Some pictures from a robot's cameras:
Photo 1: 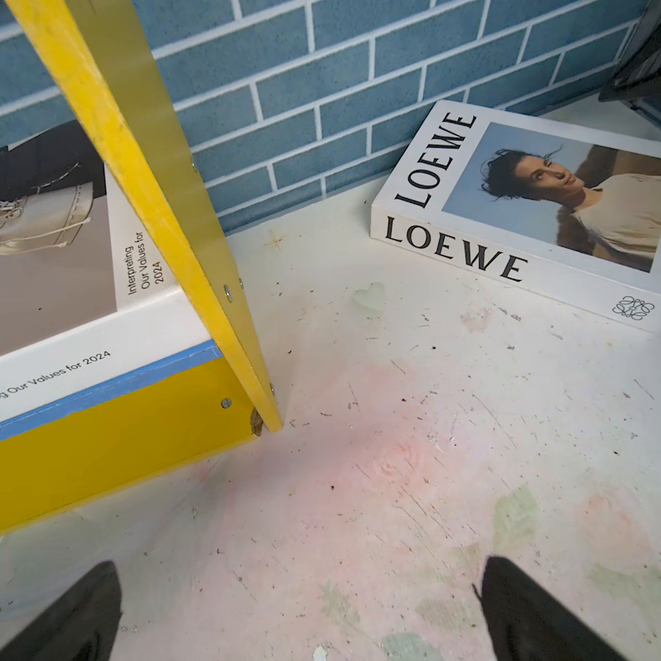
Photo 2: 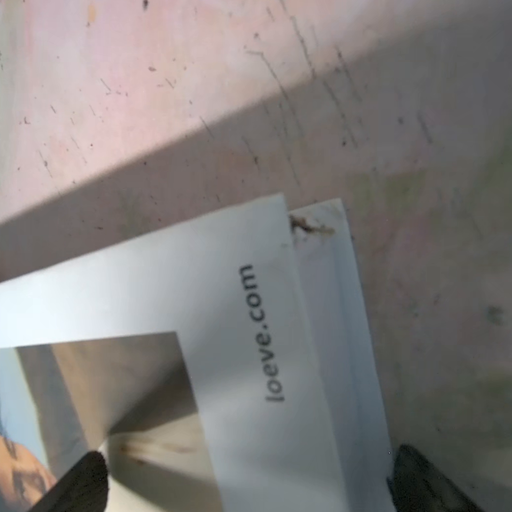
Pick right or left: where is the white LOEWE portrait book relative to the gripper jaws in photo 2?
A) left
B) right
A
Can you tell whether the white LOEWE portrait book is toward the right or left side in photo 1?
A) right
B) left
A
